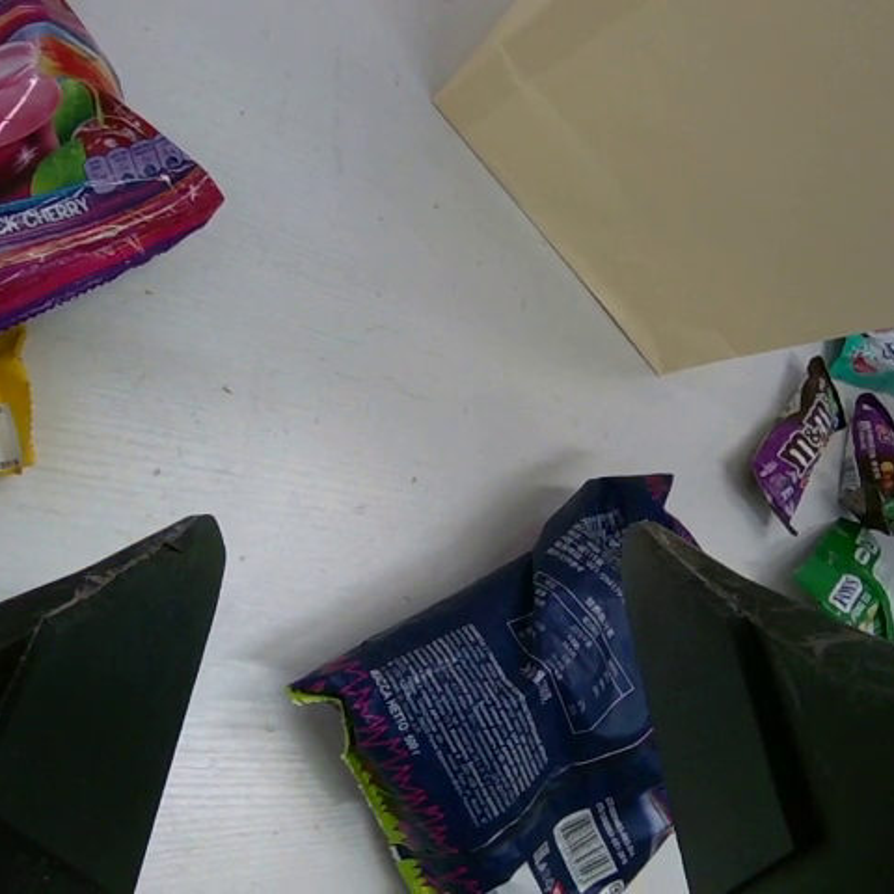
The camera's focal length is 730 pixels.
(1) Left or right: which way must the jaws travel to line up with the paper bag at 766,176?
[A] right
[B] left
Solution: [A]
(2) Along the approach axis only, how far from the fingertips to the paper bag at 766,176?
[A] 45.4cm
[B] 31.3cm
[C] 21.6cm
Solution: [C]
